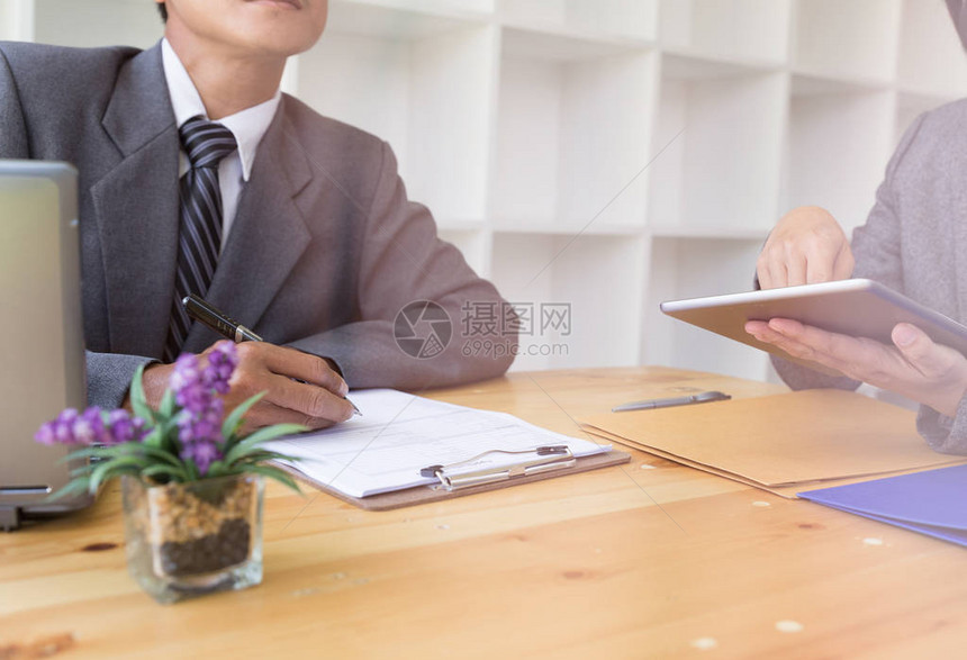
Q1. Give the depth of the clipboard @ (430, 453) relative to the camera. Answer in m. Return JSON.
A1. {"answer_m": 0.894}

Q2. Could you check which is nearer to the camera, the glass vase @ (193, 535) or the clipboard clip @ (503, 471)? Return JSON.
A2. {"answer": "glass vase"}

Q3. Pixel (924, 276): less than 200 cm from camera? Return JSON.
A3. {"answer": true}

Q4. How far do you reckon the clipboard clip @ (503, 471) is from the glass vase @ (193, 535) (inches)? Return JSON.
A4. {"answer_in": 10.1}

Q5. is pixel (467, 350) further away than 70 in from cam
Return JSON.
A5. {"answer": false}

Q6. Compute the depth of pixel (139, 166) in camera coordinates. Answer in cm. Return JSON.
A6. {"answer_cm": 119.3}

